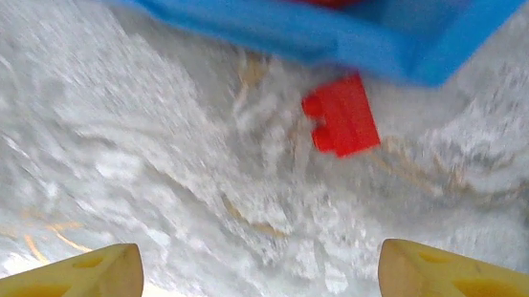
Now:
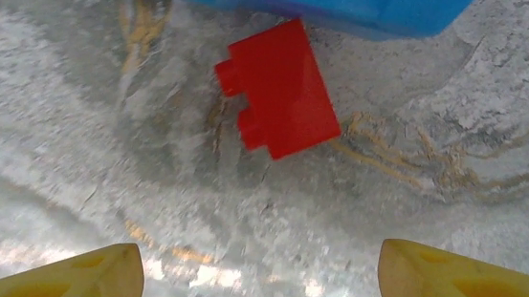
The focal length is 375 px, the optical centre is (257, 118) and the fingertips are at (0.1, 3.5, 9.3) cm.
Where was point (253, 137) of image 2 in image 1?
[325, 143]
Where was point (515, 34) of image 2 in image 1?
[499, 91]
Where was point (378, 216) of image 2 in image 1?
[402, 212]
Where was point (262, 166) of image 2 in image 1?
[322, 170]
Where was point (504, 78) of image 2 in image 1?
[493, 120]
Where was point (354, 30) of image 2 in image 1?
[391, 82]
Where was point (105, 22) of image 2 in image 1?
[228, 69]
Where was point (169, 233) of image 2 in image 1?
[255, 212]
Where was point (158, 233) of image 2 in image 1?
[247, 212]
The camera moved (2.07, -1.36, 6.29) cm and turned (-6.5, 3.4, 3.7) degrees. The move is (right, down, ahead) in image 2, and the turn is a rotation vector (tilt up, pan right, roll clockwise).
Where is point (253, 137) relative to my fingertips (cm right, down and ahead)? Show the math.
Match in image 1: (325, 143)
Lens distortion: small
With the camera's turn undone = (325, 143) rotated by (6.5, -3.4, -3.7) degrees = (302, 97)
Shift in x = 302 - 253 = 49 px
Pixels from centre = 302 - 257 = 45 px
Depth = (focal length * move right - pixels from centre * move ahead) / shift = (375 * 2.07 - 45 * 6.29) / 49 = (776.25 - 283.05) / 49 = 493.2 / 49 = 10.1 cm
Right of the camera = (x - centre x) * depth / focal length = (253 - 257) * 10.1 / 375 = -0.1 cm
Down from the camera = (y - centre y) * depth / focal length = (137 - 118) * 10.1 / 375 = 0.5 cm
From the fingertips = (right, down, depth) - fingertips = (-0.1, 0.5, 10.1) - (0.1, 3.5, 9.3) = (-0.2, -3.0, 0.8) cm
Between the fingers? no
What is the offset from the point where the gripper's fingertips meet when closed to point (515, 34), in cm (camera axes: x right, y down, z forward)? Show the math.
Match in image 1: (499, 91)
Lens distortion: small
With the camera's turn undone = (499, 91) rotated by (6.5, -3.4, -3.7) degrees = (469, 35)
Shift in x = 469 - 515 = -46 px
Pixels from centre = 469 - 257 = 212 px
Depth = (focal length * move right - pixels from centre * move ahead) / shift = (375 * 2.07 - 212 * 6.29) / (-46) = (776.25 - 1333.48) / (-46) = -557.23 / (-46) = 12.1 cm
Right of the camera = (x - centre x) * depth / focal length = (515 - 257) * 12.1 / 375 = 8.3 cm
Down from the camera = (y - centre y) * depth / focal length = (34 - 118) * 12.1 / 375 = -2.7 cm
From the fingertips = (right, down, depth) - fingertips = (8.3, -2.7, 12.1) - (0.1, 3.5, 9.3) = (8.2, -6.2, 2.8) cm
Between the fingers? no
